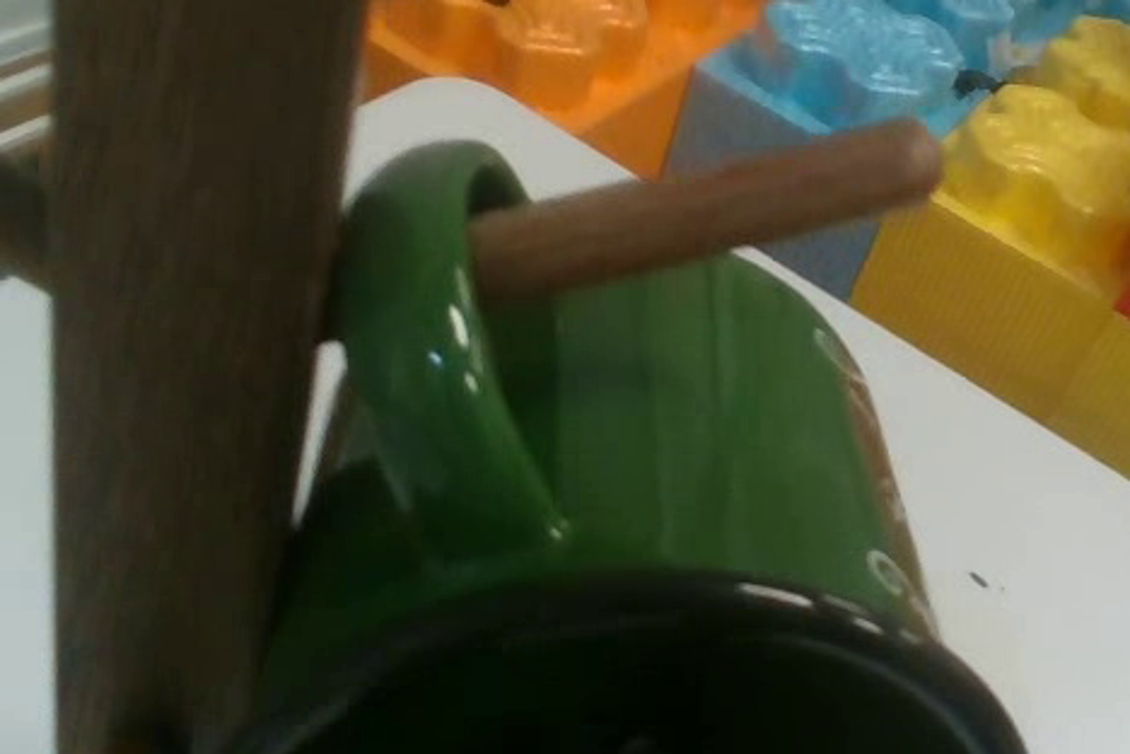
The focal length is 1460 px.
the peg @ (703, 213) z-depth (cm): 14
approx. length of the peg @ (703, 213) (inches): 2
